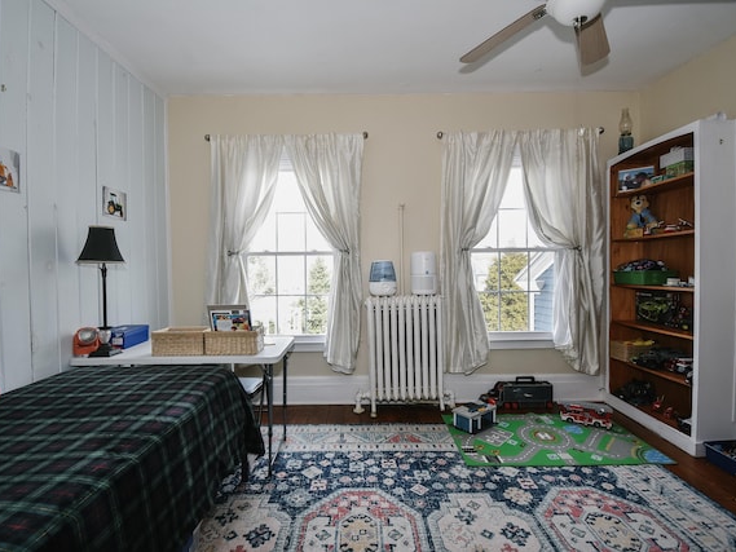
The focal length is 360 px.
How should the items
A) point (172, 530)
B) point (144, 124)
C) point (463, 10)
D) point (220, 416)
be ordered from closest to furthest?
1. point (172, 530)
2. point (220, 416)
3. point (463, 10)
4. point (144, 124)

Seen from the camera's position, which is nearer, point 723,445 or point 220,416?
point 220,416

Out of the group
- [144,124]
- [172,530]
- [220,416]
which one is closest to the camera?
[172,530]

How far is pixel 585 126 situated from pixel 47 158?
4.02 m

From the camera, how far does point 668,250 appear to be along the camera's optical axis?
295cm

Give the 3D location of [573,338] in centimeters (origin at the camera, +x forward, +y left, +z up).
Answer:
(317, -179, -54)

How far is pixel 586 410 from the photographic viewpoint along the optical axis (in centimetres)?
294

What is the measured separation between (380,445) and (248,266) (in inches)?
75.3

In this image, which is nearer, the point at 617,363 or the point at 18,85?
the point at 18,85

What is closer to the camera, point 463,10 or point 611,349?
point 463,10

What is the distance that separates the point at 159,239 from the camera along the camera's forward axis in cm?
305

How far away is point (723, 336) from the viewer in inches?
92.4

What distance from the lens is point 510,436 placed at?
262 centimetres

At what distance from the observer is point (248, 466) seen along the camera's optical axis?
215 centimetres

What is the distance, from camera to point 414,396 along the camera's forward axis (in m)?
2.99

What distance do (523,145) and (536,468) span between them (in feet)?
8.34

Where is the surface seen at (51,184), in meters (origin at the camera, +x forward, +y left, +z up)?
(1.95, 1.78, 0.52)

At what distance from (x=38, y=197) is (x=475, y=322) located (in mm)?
3128

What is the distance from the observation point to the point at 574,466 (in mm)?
2269

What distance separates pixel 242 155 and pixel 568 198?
113 inches

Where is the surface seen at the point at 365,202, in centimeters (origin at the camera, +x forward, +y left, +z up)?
(322, 3, 67)

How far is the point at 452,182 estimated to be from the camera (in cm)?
317

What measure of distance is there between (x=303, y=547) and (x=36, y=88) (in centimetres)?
270
